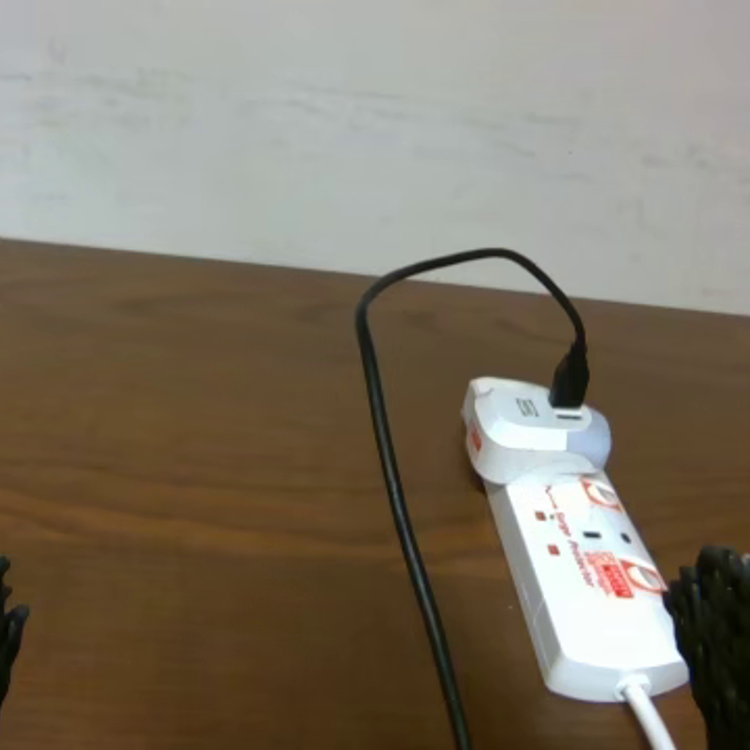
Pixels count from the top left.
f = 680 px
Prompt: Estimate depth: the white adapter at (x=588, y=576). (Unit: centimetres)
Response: about 30.2 centimetres

